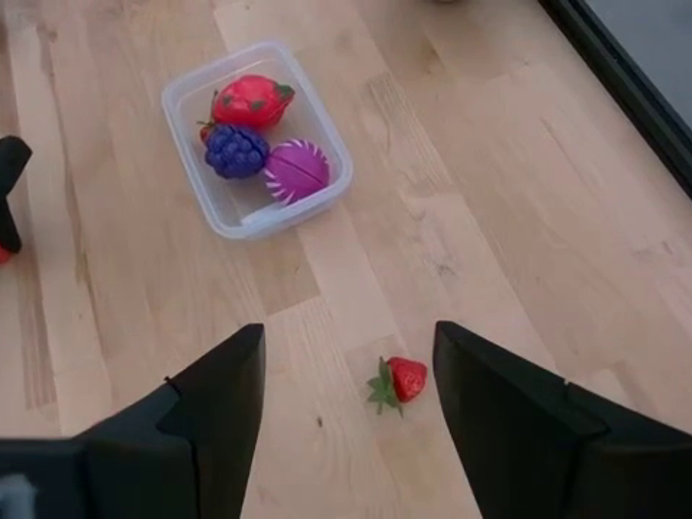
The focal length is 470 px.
Q: I want to know how far the point at x=101, y=143 is from the point at x=684, y=78. Measure in metres.
A: Roughly 1.592 m.
Q: What depth would a depth sensor at the camera report for the point at x=548, y=25? Measure in metres.
A: Roughly 0.459 m.
Q: Is the point at x=23, y=299 nearer to the camera than the point at x=684, y=78, or the other way round?
A: The point at x=23, y=299.
Q: How far from the camera would you say the point at x=539, y=449 is? Measure in metres.
A: Roughly 0.068 m.
Q: In this picture, how far from the camera is the point at x=170, y=306? Measure in metres.
A: Roughly 0.383 m.
Q: Could you estimate how far the point at x=101, y=143 is from the camera? Measure in metres.
A: Roughly 0.447 m.
Q: I want to know how far the point at x=90, y=268 is from the camera. Measure in metres.
A: Roughly 0.399 m.
